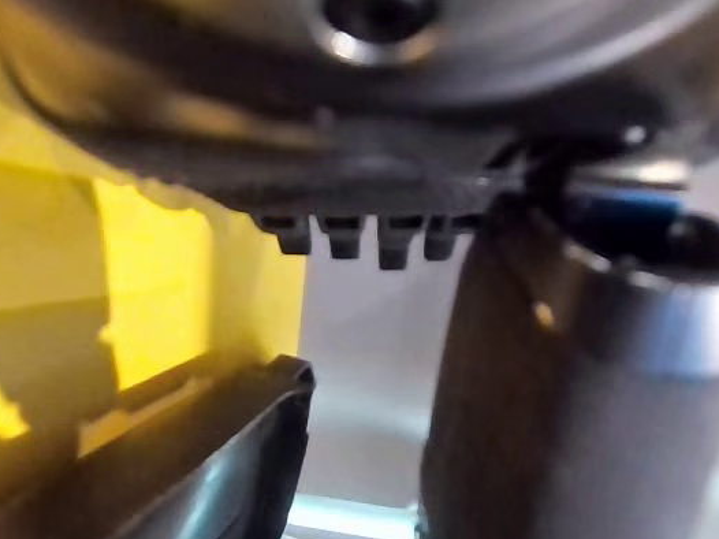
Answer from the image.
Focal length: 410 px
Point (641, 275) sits 4.1 centimeters from the camera.
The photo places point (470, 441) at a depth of 6.1 centimeters.
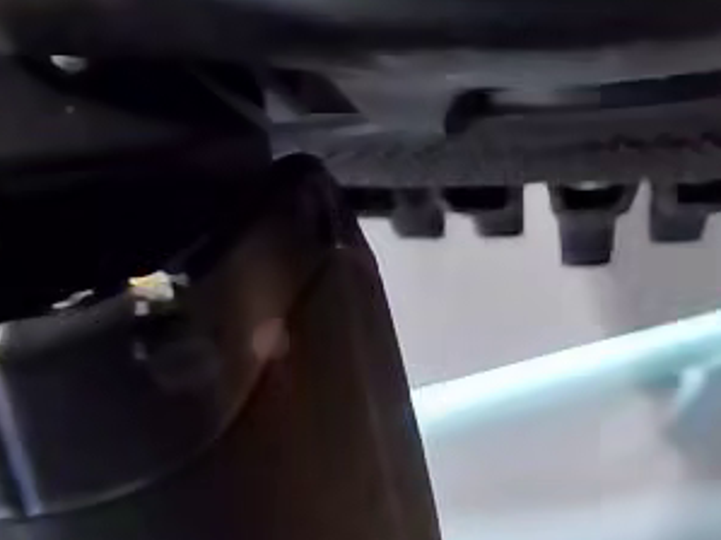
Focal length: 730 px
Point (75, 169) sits 7.1 centimeters from the camera.
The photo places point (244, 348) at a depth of 6.6 centimeters.
